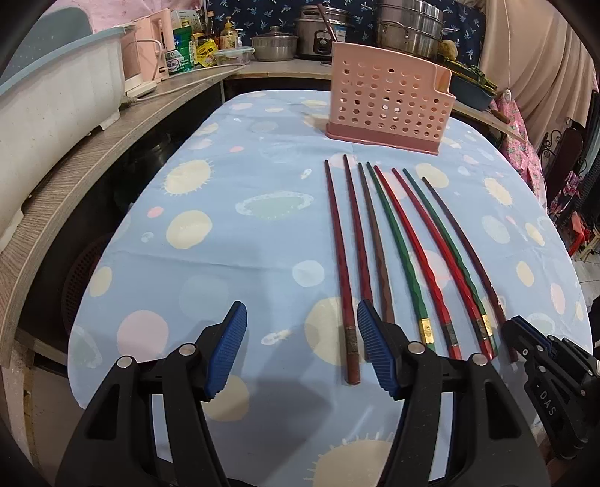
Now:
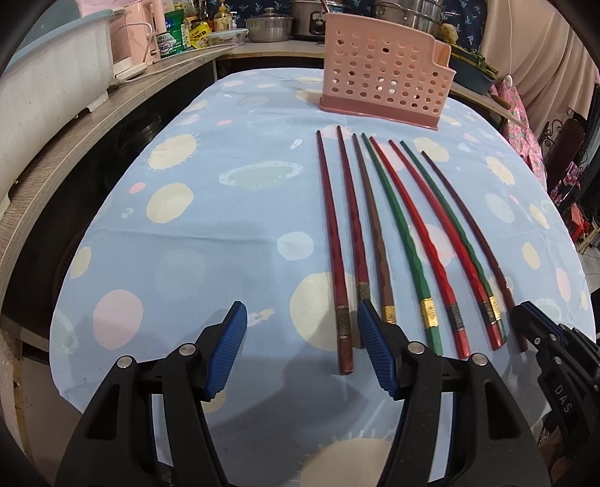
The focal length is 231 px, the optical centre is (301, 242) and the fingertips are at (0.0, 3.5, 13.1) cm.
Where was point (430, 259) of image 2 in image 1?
[428, 283]
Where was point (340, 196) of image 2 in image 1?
[347, 225]
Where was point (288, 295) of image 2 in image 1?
[302, 318]
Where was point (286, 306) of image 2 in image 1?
[302, 328]
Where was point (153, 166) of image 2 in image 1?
[169, 191]
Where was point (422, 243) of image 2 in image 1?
[420, 269]
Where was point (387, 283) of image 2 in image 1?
[390, 307]
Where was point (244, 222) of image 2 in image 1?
[261, 251]
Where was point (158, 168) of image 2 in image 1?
[174, 192]
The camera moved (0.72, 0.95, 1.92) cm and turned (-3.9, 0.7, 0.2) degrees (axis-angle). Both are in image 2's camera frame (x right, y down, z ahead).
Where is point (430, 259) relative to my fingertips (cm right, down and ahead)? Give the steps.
Same point in image 1: (428, 283)
Lens distortion: too large to triangulate
Estimated depth ≈ 15.2 cm
Right of the camera ≈ 9.6 cm
Down from the camera ≈ 1.2 cm
From the fingertips = (right, down, depth) - fingertips = (9.6, 1.2, 15.2) - (0.0, 3.5, 13.1) = (9.6, -2.3, 2.1) cm
Is that point where the fingertips would close? no
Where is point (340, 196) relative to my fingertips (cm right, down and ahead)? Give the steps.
Same point in image 1: (347, 225)
Lens distortion: too large to triangulate
Estimated depth ≈ 18.4 cm
Right of the camera ≈ 3.2 cm
Down from the camera ≈ -3.8 cm
From the fingertips = (right, down, depth) - fingertips = (3.2, -3.8, 18.4) - (0.0, 3.5, 13.1) = (3.2, -7.3, 5.3) cm
Is that point where the fingertips would close? no
